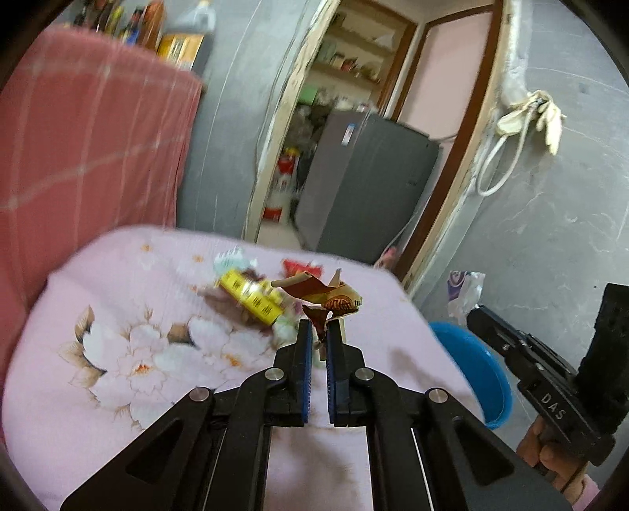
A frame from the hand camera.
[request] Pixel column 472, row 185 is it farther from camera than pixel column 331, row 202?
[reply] no
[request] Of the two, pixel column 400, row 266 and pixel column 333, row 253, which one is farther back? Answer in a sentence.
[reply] Pixel column 333, row 253 is the more distant one.
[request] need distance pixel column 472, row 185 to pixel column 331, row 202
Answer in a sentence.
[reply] They're about 65.9 cm apart.
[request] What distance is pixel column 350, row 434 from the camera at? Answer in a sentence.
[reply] It's 13.4 cm away.
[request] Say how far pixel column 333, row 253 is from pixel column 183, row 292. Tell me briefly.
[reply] About 111.4 cm, straight-line.
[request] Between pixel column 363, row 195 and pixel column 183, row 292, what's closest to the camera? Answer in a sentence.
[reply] Pixel column 183, row 292 is closer to the camera.
